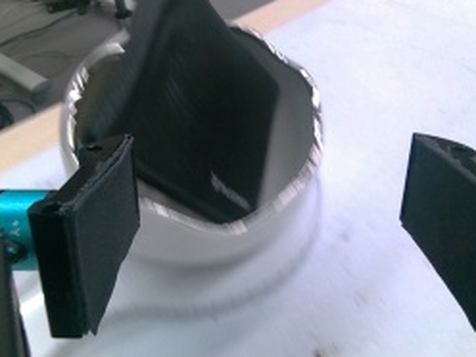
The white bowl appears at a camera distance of 18.0 centimeters.
